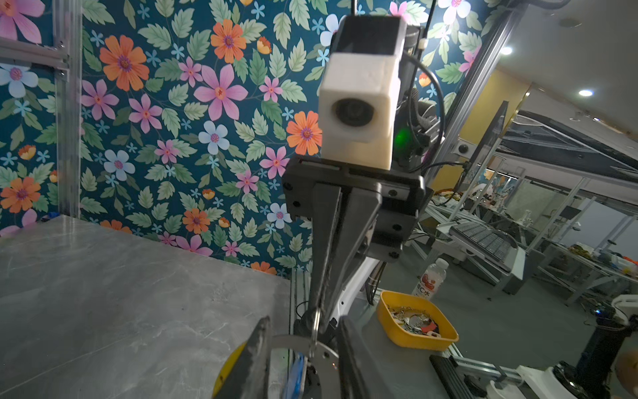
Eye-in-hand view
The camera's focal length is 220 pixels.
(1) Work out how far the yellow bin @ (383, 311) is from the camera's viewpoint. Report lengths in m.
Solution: 0.712 m.
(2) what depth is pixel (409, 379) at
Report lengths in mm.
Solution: 581 mm.
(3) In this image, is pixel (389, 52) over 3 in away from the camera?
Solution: Yes.
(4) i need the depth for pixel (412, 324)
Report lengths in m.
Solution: 0.750 m.
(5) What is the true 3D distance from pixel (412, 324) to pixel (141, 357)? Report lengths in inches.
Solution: 29.7 in.
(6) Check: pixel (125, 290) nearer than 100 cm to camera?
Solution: Yes.
